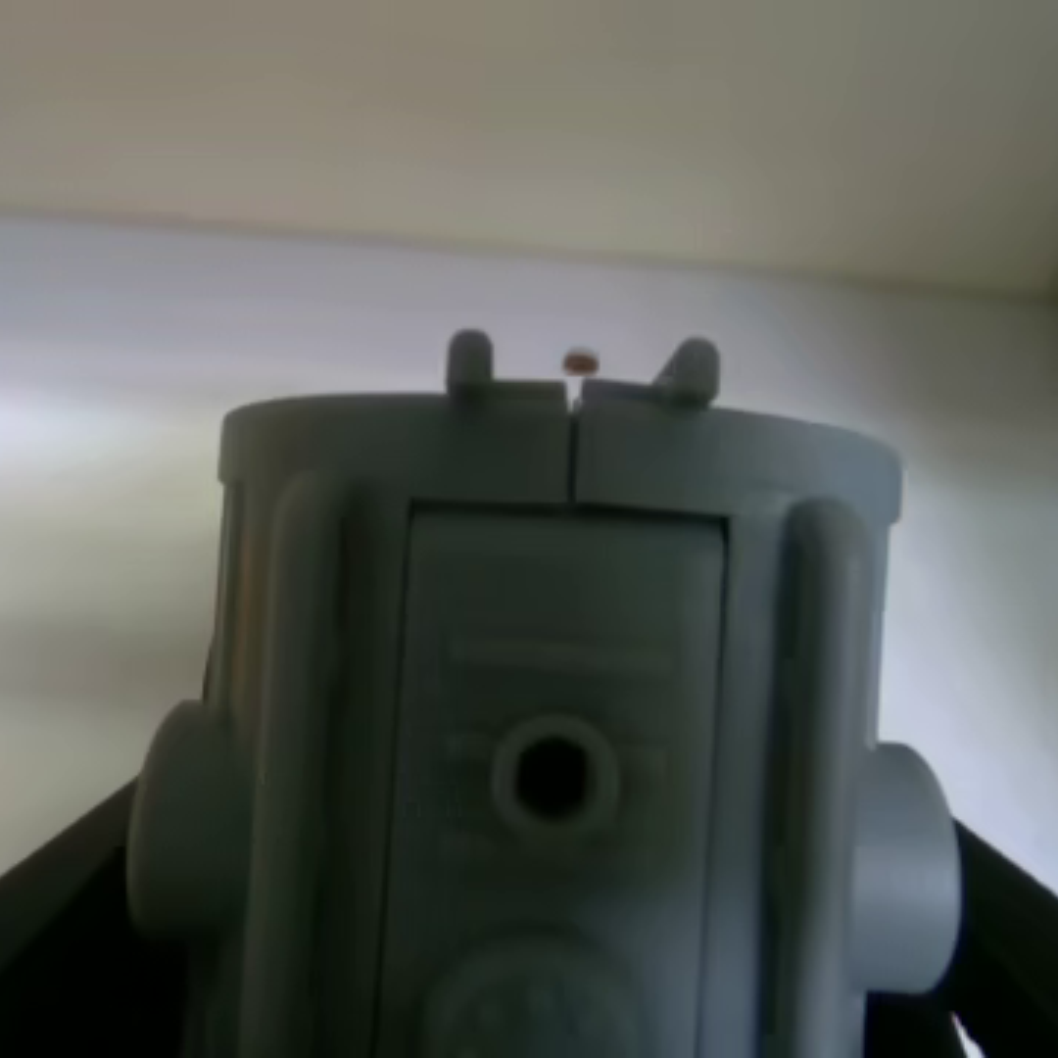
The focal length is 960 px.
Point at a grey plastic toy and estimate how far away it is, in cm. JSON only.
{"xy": [533, 821], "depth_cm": 6.3}
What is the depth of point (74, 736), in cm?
15.1
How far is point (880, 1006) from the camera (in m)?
0.068
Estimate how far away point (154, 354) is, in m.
0.201
